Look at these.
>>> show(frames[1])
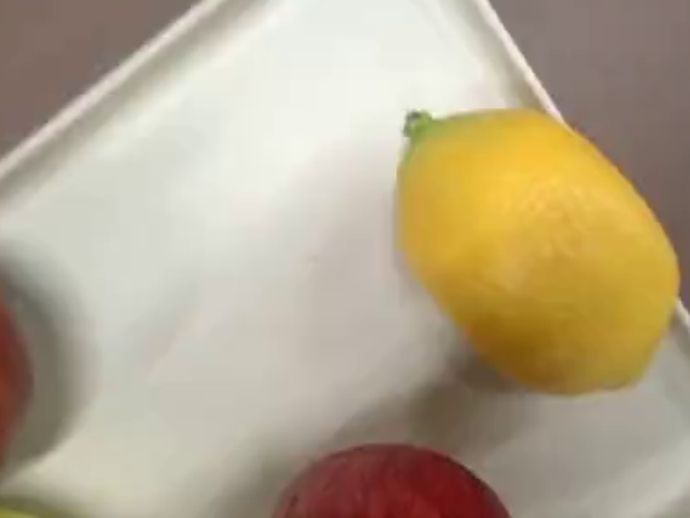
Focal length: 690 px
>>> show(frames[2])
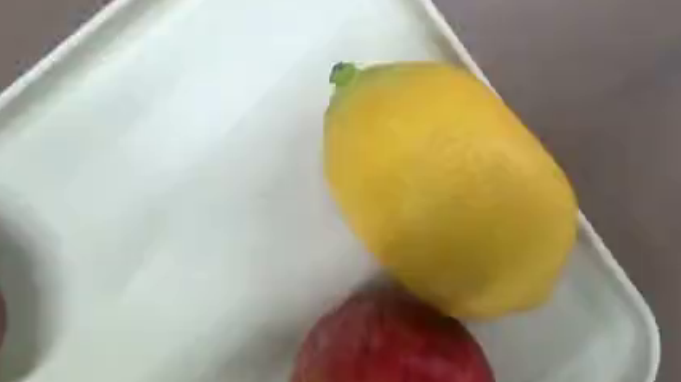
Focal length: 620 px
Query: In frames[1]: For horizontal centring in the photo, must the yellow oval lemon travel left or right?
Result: left
